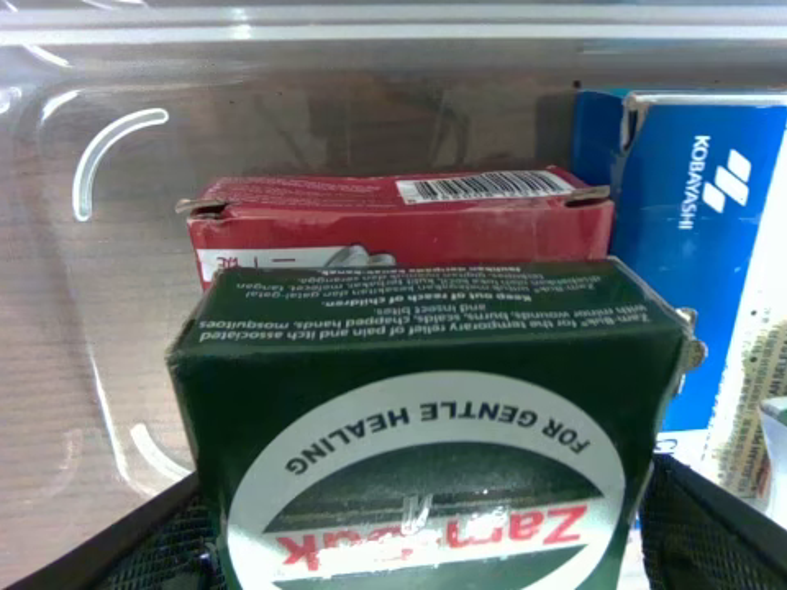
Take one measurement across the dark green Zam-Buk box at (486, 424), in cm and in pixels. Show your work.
Actual span ≈ 5.9 cm
Opposite edges: (188, 428), (658, 423)
Apparent span = √((658 - 188)² + (428 - 423)²) = 470 px
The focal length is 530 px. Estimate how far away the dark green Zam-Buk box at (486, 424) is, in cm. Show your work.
Depth = focal length · actual span / apparent span = 530 · 5.9 / 470 = 6.7 cm
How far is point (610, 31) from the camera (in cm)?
11.4
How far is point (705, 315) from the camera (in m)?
0.106
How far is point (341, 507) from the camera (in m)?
0.070
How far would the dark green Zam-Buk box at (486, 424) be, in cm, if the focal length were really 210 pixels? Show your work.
Depth = focal length · actual span / apparent span = 210 · 5.9 / 470 = 2.6 cm
